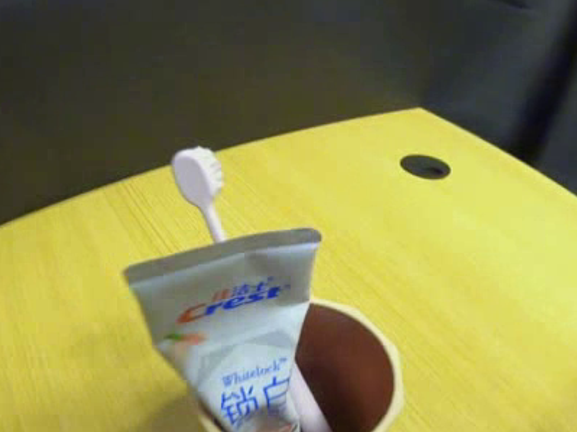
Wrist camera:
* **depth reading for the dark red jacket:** can't see any dark red jacket
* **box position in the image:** no box in view
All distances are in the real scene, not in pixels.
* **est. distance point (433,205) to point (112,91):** 0.287 m
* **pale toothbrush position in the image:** (198,181)
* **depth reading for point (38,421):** 0.214 m
